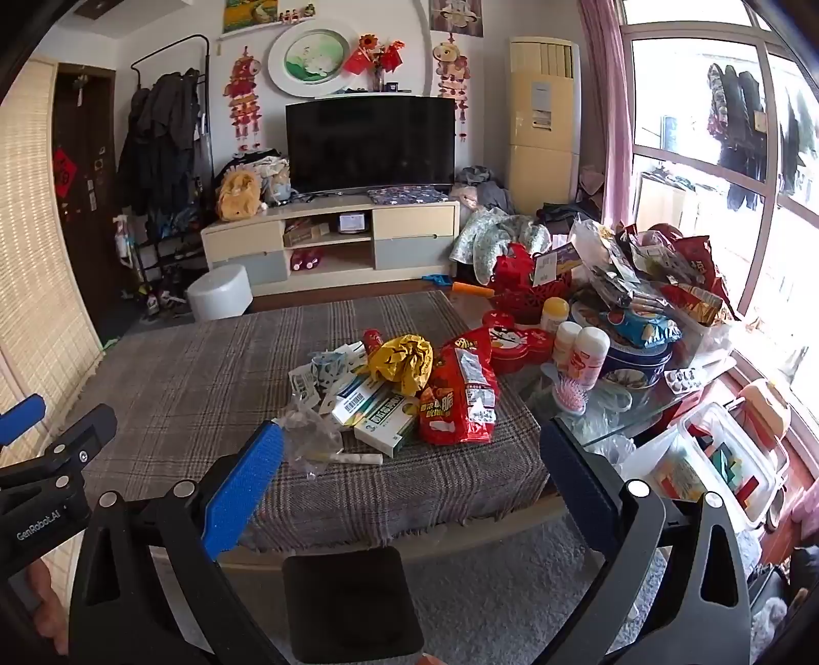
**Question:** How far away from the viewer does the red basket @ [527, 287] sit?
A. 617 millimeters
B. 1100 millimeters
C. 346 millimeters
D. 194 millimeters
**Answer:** A

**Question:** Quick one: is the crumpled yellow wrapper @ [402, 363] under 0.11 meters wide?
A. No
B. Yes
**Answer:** B

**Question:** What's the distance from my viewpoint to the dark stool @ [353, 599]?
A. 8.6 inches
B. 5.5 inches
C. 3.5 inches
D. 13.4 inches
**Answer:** D

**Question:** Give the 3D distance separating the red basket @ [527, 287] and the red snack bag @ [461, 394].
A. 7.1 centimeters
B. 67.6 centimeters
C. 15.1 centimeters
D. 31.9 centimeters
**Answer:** D

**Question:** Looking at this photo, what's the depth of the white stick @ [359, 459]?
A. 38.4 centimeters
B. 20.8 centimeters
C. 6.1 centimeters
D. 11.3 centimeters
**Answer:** A

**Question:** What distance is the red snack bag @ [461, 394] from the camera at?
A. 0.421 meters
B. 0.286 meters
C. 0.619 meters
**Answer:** A

